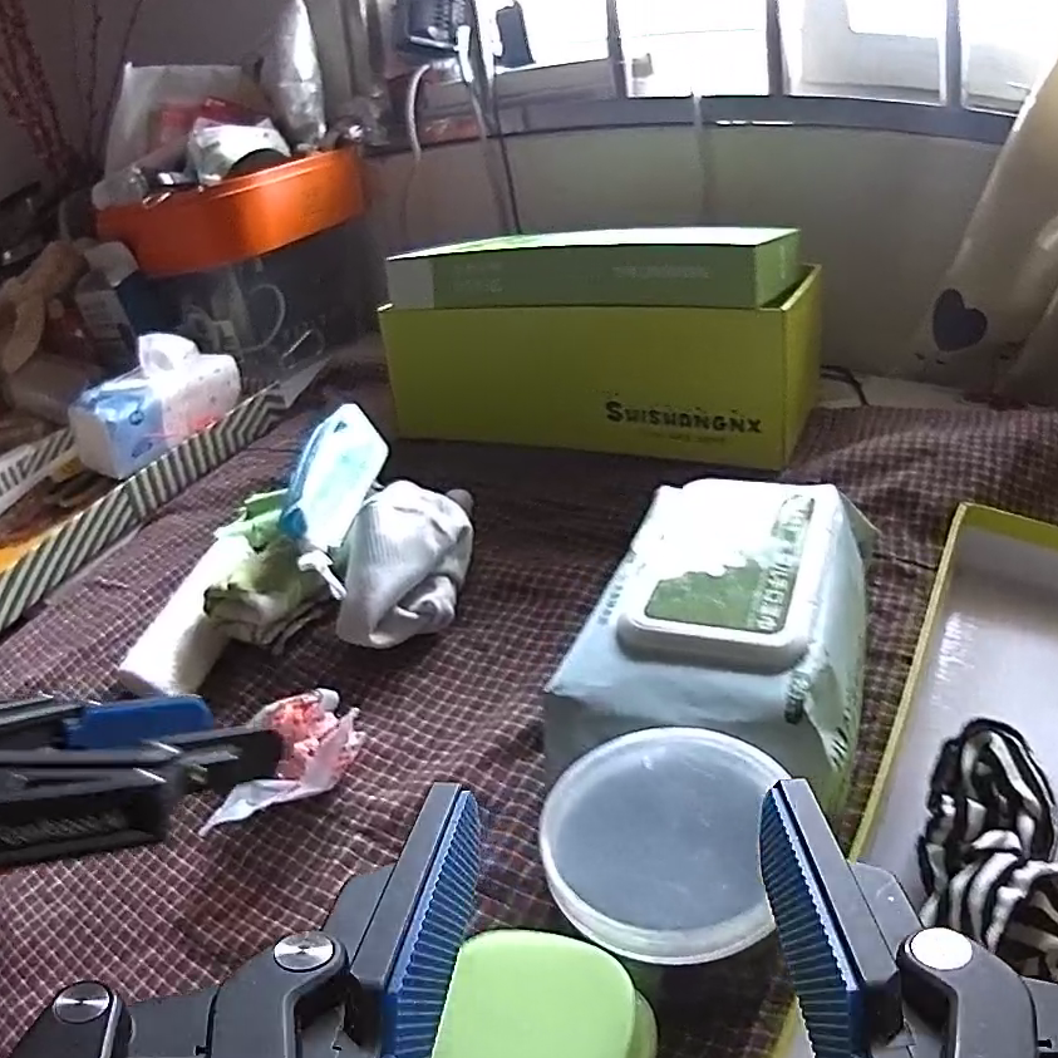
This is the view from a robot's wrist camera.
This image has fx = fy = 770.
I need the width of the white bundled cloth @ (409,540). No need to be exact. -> ~0.06 metres
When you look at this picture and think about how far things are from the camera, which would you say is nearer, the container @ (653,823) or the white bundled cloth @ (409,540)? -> the container
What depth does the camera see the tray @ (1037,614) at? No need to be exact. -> ~0.32 metres
